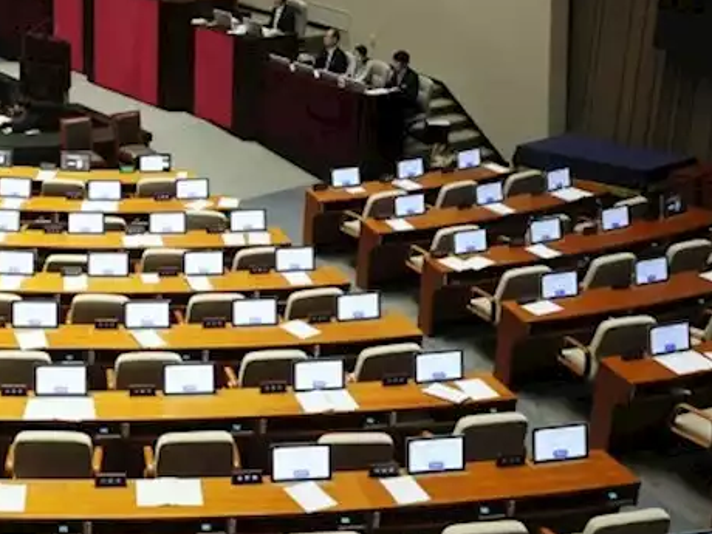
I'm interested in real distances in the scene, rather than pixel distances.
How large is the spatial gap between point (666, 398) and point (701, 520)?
855 millimetres

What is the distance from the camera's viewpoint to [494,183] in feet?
44.0

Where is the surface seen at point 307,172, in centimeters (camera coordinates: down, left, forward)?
(-105, 55, 1544)

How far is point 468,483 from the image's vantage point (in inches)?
288

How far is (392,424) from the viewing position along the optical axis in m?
8.19

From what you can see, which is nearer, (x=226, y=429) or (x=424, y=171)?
(x=226, y=429)

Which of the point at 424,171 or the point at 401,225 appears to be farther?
the point at 424,171

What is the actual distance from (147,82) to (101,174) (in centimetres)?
419

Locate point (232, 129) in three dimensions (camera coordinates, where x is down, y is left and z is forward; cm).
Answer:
(-164, 147, 1648)

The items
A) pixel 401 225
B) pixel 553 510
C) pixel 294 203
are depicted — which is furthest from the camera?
pixel 294 203

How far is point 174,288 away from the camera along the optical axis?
399 inches

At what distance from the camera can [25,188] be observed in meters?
13.0

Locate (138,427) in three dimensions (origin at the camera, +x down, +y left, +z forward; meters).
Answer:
(0.91, 1.23, 7.79)

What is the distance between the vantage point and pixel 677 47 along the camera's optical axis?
13717 millimetres

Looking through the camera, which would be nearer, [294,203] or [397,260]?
[397,260]

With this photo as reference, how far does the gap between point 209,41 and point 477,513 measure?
10451 millimetres

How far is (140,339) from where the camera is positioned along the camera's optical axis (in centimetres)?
912

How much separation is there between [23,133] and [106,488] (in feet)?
31.3

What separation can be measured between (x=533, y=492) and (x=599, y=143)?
7940mm

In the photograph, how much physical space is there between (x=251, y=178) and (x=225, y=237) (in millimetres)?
3736

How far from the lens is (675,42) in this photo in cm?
1371

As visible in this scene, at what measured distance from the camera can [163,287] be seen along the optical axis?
1015 cm

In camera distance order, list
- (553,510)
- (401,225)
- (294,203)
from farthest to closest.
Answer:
(294,203) > (401,225) > (553,510)
